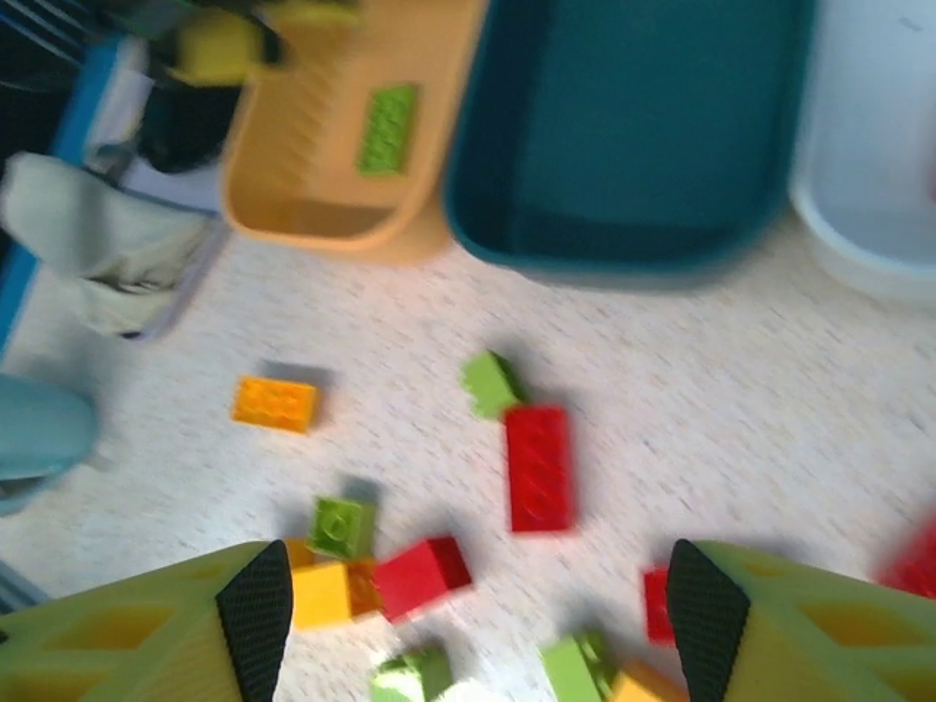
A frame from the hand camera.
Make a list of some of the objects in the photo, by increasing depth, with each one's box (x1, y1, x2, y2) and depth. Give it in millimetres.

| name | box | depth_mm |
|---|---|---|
| green toy block | [541, 632, 617, 702] | 253 |
| white plastic bin | [791, 0, 936, 306] | 275 |
| red toy block | [505, 405, 576, 534] | 289 |
| red toy block | [374, 535, 472, 623] | 291 |
| green toy block | [461, 351, 522, 420] | 303 |
| orange toy block | [292, 560, 380, 629] | 312 |
| green toy block | [307, 497, 376, 560] | 333 |
| teal plastic bin | [445, 0, 815, 284] | 337 |
| orange toy block | [231, 377, 317, 433] | 378 |
| green toy block | [357, 83, 418, 176] | 396 |
| orange plastic bin | [224, 0, 487, 265] | 423 |
| gray cloth | [0, 154, 214, 335] | 427 |
| light blue mug | [0, 374, 98, 516] | 430 |

